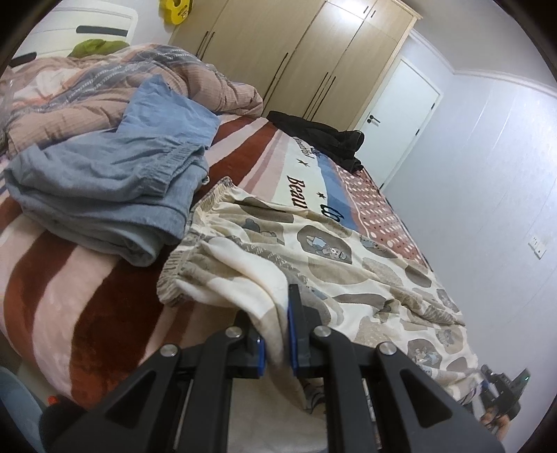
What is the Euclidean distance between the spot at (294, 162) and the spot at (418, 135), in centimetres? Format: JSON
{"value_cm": 270.5}
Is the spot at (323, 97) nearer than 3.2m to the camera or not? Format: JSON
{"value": true}
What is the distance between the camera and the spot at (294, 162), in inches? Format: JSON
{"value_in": 27.0}
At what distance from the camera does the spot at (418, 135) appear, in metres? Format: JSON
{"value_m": 2.238}
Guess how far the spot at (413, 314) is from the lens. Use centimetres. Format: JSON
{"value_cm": 31.3}
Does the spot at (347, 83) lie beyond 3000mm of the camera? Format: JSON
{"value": false}
